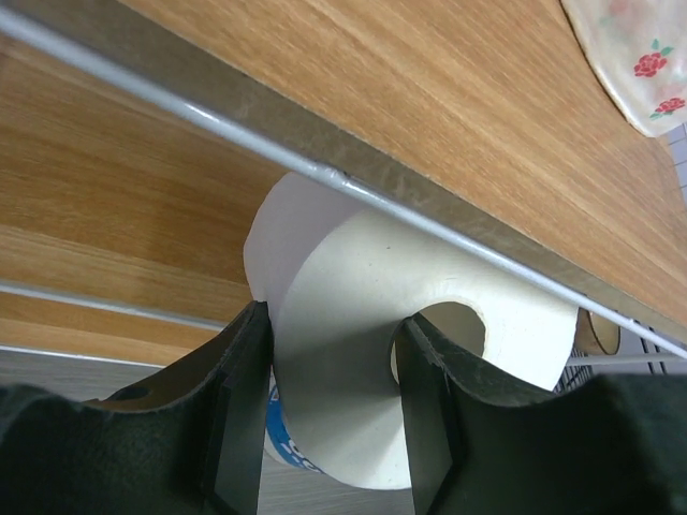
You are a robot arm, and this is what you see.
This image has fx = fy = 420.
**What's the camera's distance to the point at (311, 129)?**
6.1 centimetres

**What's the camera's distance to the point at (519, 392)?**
6.9 centimetres

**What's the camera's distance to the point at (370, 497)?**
53.8 centimetres

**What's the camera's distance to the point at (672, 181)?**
19.2 centimetres

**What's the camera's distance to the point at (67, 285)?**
17.7 centimetres

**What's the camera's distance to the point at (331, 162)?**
6.8 centimetres

